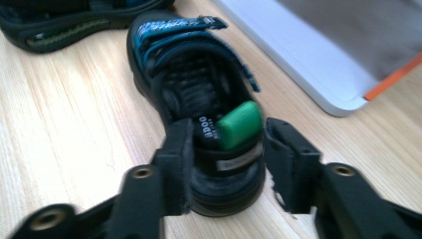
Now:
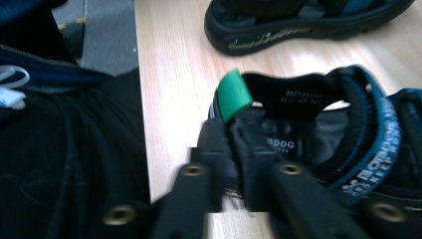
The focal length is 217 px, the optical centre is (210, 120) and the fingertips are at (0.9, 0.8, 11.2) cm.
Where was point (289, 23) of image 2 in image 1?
[82, 15]
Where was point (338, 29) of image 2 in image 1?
[131, 18]
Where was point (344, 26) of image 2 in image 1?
[135, 15]
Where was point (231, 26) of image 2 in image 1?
[23, 22]
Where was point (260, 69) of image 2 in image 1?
[70, 62]
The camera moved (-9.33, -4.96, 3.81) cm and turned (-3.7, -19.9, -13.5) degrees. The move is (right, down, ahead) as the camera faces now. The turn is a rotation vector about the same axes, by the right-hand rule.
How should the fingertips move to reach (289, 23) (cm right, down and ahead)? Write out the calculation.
Match in image 1: (82, 15)
Lens distortion: small
Corrected for the turn = (82, 15) rotated by (3.7, 19.9, 13.5) degrees = (192, -7)
Shift in x = 192 − 289 = -97 px
Pixels from centre = 192 − 210 = -18 px
Depth = (focal length × move right − pixels from centre × move ahead) ÷ shift = (217 × (-9.33) − (-18) × 3.81) ÷ (-97) = (-2024.61 − (-68.58)) ÷ (-97) = -1956.03 ÷ (-97) = 20.2 cm
Right of the camera = (x − centre x) × depth ÷ focal length = (289 − 210) × 20.2 ÷ 217 = 7.4 cm
Down from the camera = (y − centre y) × depth ÷ focal length = (23 − 120) × 20.2 ÷ 217 = -9.0 cm
Offset = (right, down, depth) − fingertips = (7.4, -9.0, 20.2) − (0.9, 0.8, 11.2) = (6.5, -9.8, 9.0) cm
Would the fingertips close on that exact spot? no
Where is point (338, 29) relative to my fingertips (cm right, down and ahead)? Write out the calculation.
Match in image 1: (131, 18)
Lens distortion: small
Corrected for the turn = (131, 18) rotated by (3.7, 19.9, 13.5) degrees = (235, -2)
Shift in x = 235 − 338 = -103 px
Pixels from centre = 235 − 210 = 25 px
Depth = (focal length × move right − pixels from centre × move ahead) ÷ shift = (217 × (-9.33) − 25 × 3.81) ÷ (-103) = (-2024.61 − 95.25) ÷ (-103) = -2119.86 ÷ (-103) = 20.6 cm
Right of the camera ≈ 12.4 cm
Down from the camera ≈ -8.7 cm
Offset = (right, down, depth) − fingertips = (12.4, -8.7, 20.6) − (0.9, 0.8, 11.2) = (11.5, -9.5, 9.4) cm
Would the fingertips close on that exact spot? no
